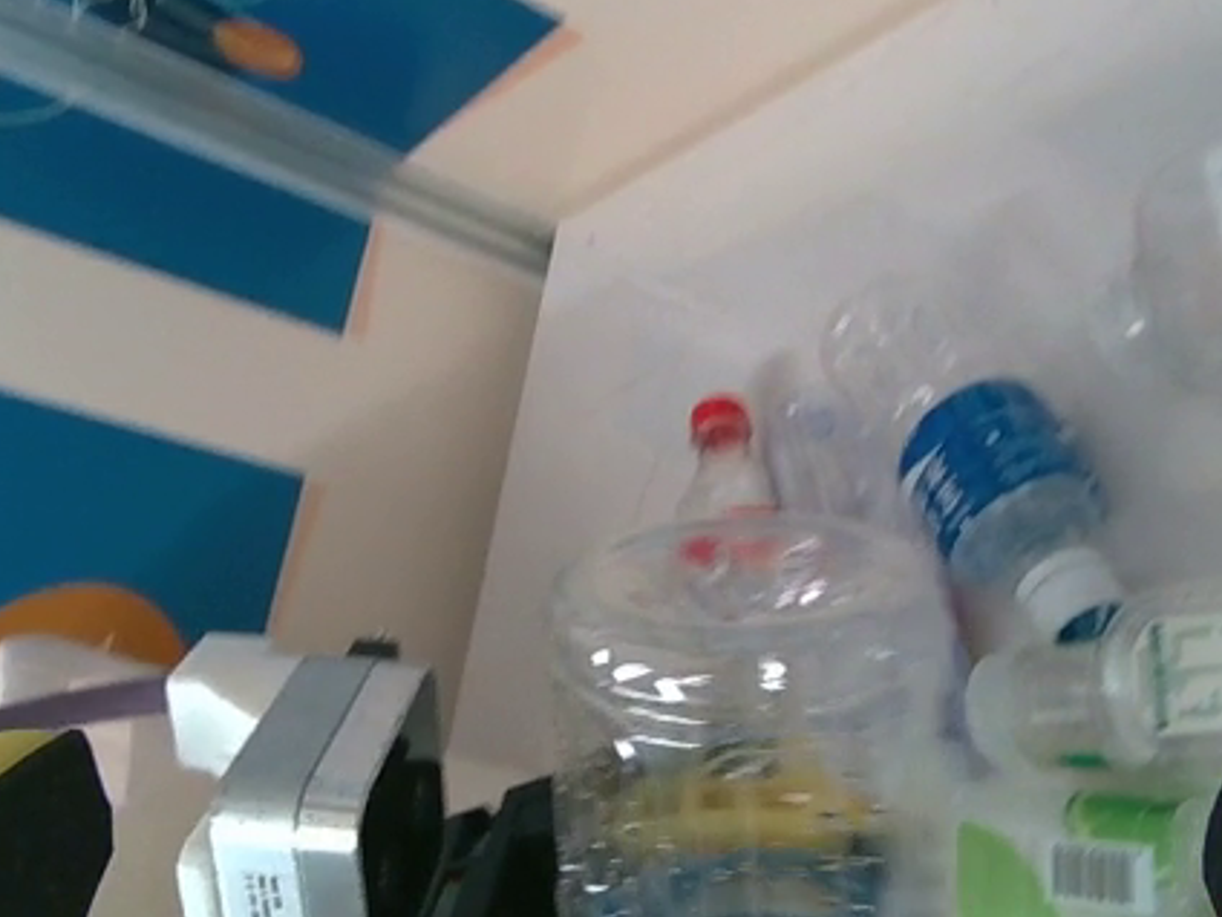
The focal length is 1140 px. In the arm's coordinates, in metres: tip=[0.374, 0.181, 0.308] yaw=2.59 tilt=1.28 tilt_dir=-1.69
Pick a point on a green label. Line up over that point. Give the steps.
Green label: at (1062, 863)
Spot straight below the gripper: right of the image
Gap right in the image ≈ -0.128 m
Gap up in the image ≈ 0.041 m
Image right, in the arm's axes = (cos(yaw), sin(yaw)) = (cos(2.59), sin(2.59)) = (-0.852, 0.524)
Image up, in the arm's axes = (-sin(yaw), cos(yaw)) = (-0.524, -0.852)
Move = gap right × image right + gap up × image up = -0.128 × (-0.852, 0.524) + 0.041 × (-0.524, -0.852) = (0.088, -0.102) m
New position = tip + move = (0.374, 0.181) + (0.088, -0.102) = (0.462, 0.079) m
Distance to move = √(0.088² + (-0.102)²) = 0.135 m
Lined up already (within 0.02 m)? 0.135 ≥ 0.02, so no
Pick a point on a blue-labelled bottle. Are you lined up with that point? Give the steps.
Blue-labelled bottle: at (984, 468)
Spot straight below the gripper: right of the image
Gap right in the image ≈ -0.129 m
Gap up in the image ≈ 0.168 m
Image right, in the arm's axes = (cos(yaw), sin(yaw)) = (cos(2.59), sin(2.59)) = (-0.852, 0.524)
Image up, in the arm's axes = (-sin(yaw), cos(yaw)) = (-0.524, -0.852)
Move = gap right × image right + gap up × image up = -0.129 × (-0.852, 0.524) + 0.168 × (-0.524, -0.852) = (0.022, -0.211) m
New position = tip + move = (0.374, 0.181) + (0.022, -0.211) = (0.396, -0.030) m
Distance to move = √(0.022² + (-0.211)²) = 0.212 m
Lined up (within 0.02 m)? 0.212 ≥ 0.02, so no
